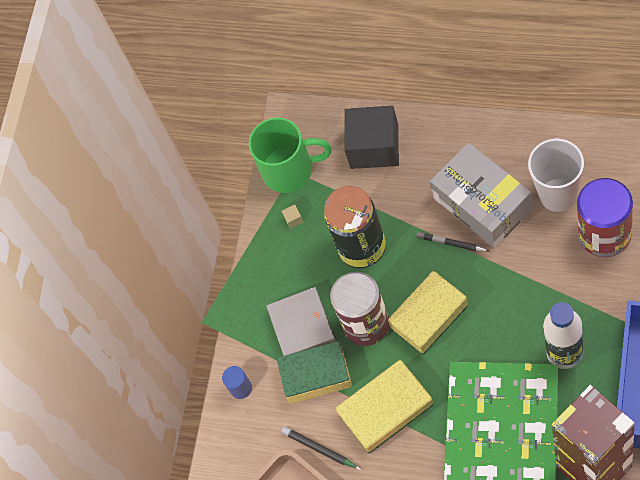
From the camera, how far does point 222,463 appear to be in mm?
2182

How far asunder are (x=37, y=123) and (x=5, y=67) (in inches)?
46.48

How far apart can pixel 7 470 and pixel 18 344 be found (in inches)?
6.65

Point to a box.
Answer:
(300, 322)

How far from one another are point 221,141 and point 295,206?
2.670 ft

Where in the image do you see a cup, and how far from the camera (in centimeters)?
[556, 172], 224.9 centimeters

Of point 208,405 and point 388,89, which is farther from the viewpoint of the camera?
point 388,89

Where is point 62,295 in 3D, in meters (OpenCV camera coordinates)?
(-0.365, 0.079, 2.244)

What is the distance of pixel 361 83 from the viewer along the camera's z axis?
308.0 cm

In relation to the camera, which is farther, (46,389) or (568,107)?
(568,107)

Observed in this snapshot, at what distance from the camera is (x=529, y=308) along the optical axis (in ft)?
7.207

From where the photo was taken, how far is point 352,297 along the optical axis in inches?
83.25

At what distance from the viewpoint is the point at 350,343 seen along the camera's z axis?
2220mm

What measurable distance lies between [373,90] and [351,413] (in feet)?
3.487

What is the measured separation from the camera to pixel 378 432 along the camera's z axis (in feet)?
6.992

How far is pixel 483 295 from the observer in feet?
7.269

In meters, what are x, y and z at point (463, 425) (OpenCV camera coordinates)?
(0.193, 0.249, 2.128)

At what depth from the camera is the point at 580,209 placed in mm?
2126
